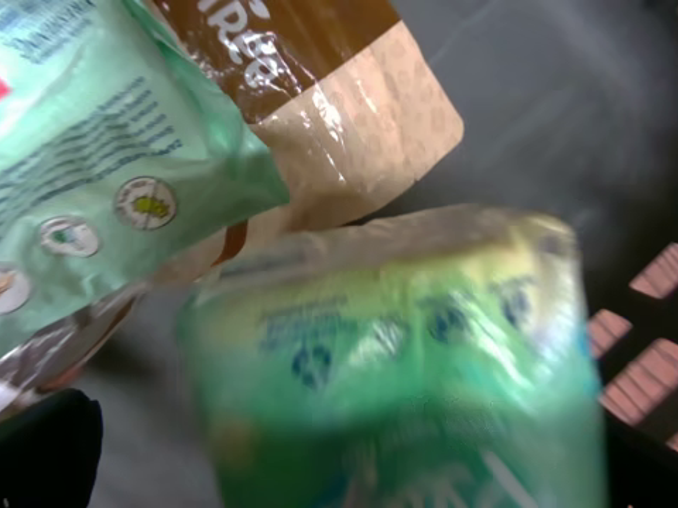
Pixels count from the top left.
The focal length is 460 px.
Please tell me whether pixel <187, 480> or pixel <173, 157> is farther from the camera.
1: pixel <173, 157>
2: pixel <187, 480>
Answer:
2: pixel <187, 480>
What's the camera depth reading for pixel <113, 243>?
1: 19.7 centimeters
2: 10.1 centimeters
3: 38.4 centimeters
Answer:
2: 10.1 centimeters
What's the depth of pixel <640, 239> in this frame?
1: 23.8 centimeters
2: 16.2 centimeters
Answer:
2: 16.2 centimeters
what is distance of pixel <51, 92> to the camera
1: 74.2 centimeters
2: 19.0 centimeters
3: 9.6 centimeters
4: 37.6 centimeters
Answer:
3: 9.6 centimeters
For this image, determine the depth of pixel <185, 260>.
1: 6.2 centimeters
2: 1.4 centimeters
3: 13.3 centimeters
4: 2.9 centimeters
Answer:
3: 13.3 centimeters
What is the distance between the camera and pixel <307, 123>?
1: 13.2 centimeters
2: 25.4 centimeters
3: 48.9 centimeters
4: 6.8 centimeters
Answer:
1: 13.2 centimeters
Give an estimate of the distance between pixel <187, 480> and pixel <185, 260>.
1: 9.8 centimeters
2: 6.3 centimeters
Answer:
1: 9.8 centimeters
